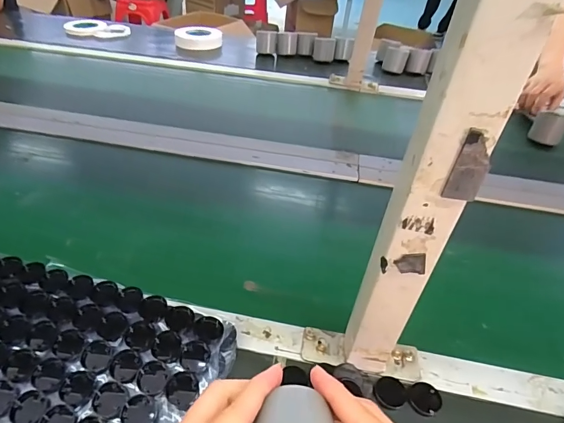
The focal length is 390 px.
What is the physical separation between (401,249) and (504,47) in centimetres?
14.6

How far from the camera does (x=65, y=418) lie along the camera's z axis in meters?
0.328

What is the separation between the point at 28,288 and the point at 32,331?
5.6 centimetres

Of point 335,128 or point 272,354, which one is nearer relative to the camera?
point 272,354

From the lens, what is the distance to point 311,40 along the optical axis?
1.059 metres

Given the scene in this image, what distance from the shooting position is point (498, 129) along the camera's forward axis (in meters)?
0.229

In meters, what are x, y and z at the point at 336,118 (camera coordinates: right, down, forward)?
(0.117, -0.206, 0.861)

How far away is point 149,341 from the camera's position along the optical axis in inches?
14.93

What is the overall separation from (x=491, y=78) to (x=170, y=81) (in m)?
0.975

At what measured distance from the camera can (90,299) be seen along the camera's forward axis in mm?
413

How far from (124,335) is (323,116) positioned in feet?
2.138

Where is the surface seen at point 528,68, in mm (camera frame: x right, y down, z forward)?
(127, -74, 208)

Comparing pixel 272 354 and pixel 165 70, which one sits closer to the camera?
pixel 272 354

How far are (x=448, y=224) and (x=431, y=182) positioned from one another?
39 millimetres

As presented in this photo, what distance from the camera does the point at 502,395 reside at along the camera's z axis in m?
0.398

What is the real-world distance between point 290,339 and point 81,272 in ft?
0.842

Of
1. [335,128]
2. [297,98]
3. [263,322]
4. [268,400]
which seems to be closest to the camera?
[268,400]

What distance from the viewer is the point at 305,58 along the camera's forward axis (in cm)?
108.4

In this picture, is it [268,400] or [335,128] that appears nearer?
[268,400]

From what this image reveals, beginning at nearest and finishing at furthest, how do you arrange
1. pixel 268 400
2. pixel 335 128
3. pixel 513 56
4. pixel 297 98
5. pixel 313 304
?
1. pixel 513 56
2. pixel 268 400
3. pixel 313 304
4. pixel 335 128
5. pixel 297 98

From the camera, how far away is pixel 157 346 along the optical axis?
1.229ft

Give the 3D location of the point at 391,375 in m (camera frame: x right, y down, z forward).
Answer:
(0.109, 0.166, 0.399)

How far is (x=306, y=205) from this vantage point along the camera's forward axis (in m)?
0.603
